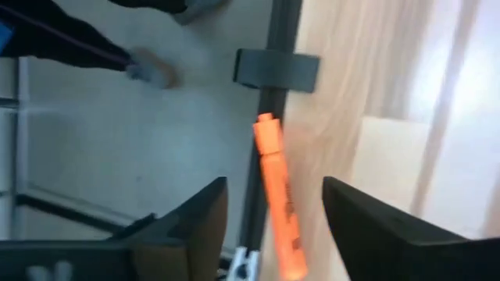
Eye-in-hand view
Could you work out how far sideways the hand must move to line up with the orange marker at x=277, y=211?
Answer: 0.8 centimeters to the right
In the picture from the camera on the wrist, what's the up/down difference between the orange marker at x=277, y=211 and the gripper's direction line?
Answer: 5.5 centimeters down
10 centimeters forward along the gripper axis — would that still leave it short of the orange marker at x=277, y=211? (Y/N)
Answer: N
